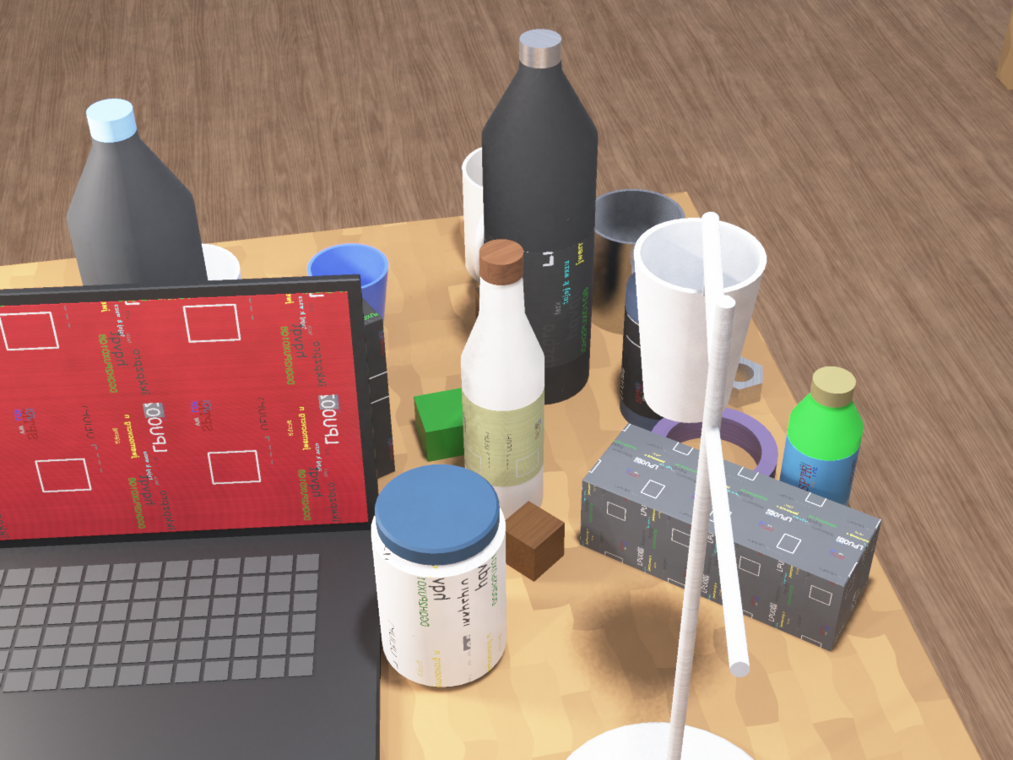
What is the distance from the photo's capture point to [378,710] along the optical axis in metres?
0.932

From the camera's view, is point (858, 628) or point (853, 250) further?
point (853, 250)

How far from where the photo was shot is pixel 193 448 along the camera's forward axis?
3.293 feet

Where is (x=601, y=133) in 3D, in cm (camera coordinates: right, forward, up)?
(20.3, 301.5, 52.7)

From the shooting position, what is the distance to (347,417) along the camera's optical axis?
3.269 ft

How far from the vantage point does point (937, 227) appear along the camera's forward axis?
8.956ft

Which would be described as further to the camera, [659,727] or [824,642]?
[824,642]

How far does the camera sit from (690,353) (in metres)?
0.764

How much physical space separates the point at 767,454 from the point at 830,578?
175 millimetres

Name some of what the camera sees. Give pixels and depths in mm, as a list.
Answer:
- laptop (187, 522): 1040 mm
- block (440, 424): 1115 mm

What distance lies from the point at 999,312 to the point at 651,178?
0.742m

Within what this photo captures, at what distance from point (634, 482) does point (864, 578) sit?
0.575ft

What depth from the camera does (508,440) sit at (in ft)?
3.345

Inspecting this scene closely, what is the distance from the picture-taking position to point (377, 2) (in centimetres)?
350.9

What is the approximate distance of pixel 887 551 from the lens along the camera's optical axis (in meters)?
2.082

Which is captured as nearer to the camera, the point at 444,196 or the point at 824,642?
the point at 824,642

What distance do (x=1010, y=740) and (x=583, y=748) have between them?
112.8 cm

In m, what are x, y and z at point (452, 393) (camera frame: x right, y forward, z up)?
(-0.043, 1.143, -0.011)
